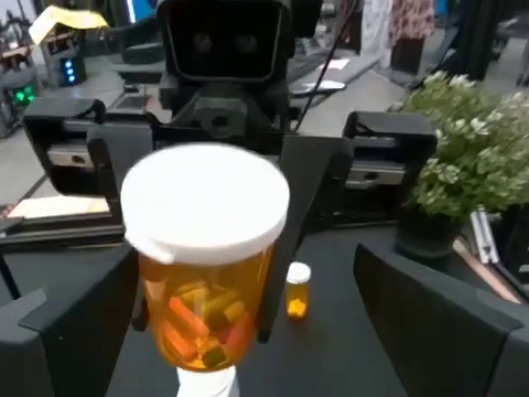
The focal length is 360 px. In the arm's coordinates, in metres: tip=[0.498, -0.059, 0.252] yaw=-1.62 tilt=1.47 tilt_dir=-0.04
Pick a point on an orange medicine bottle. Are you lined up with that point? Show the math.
Orange medicine bottle: pixel (205, 193)
Where the gripper would land if lowered vertically: (245, 264)
Error right in the picture ≈ -0.010 m
Error up in the picture ≈ -0.007 m (measured parallel to the ground, though from here the point appears above the landing spot)
Picture right, in the arm's axes = (cos(yaw), sin(yaw)) = (cos(-1.62), sin(-1.62)) = (-0.049, -0.999)
Picture up, in the arm's axes = (-sin(yaw), cos(yaw)) = (0.999, -0.049)
Move = error right × picture right + error up × picture up = -0.010 × (-0.049, -0.999) + (-0.007) × (0.999, -0.049) = (-0.007, 0.010) m
New position = tip + move = (0.498, -0.059) + (-0.007, 0.010) = (0.491, -0.049) m
Distance to move = √((-0.007)² + 0.010²) = 0.012 m
Lined up (within 0.02 m)? 0.012 < 0.02, so yes
